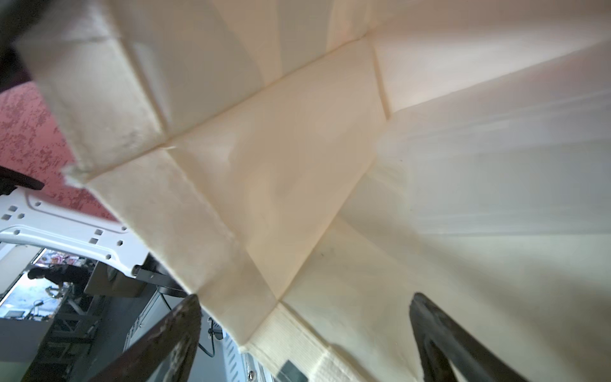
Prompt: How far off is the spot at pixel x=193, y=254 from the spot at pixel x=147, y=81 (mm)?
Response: approx. 68mm

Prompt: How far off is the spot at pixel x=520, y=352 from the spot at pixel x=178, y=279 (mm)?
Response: approx. 207mm

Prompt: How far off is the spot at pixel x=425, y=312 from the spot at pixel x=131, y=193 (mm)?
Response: approx. 124mm

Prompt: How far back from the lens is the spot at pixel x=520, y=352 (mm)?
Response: approx. 136mm

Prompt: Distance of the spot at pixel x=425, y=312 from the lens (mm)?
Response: approx. 84mm

